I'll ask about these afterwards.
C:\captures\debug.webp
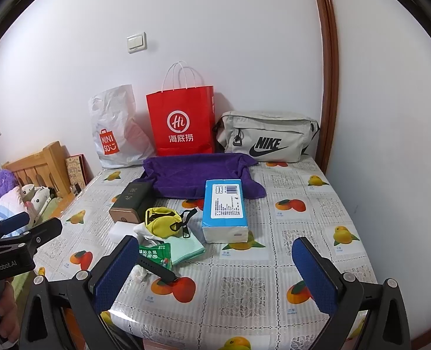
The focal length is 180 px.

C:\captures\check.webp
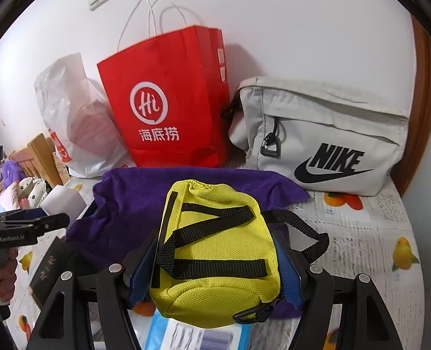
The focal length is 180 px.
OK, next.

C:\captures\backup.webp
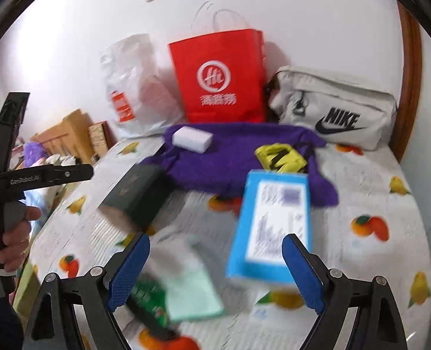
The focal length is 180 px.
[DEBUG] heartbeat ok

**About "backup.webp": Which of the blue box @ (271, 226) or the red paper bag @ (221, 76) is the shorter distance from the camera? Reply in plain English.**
Going with the blue box.

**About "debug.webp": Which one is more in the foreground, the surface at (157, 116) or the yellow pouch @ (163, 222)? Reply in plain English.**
I'd say the yellow pouch @ (163, 222).

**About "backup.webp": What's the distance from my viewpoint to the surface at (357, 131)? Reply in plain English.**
It's about 13.1 inches away.

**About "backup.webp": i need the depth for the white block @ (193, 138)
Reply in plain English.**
Depth: 16.1 inches.

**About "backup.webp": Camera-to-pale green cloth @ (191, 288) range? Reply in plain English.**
Estimated at 6.5 inches.

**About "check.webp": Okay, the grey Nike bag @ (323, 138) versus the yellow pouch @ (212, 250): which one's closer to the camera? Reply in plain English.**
Closer: the yellow pouch

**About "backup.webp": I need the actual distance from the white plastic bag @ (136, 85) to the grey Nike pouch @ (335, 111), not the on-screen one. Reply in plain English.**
Straight line: 19.9 inches.

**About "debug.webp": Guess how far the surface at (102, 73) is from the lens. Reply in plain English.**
Somewhere near 25.0 inches.

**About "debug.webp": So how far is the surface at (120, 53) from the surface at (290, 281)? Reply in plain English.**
They're about 38.8 inches apart.

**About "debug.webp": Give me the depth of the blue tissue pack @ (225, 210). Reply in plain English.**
Roughly 14.4 inches from the viewpoint.

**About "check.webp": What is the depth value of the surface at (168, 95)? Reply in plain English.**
It's 10.8 inches away.

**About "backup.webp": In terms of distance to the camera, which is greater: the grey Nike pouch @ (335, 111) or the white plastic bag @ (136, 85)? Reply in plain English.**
That would be the white plastic bag.

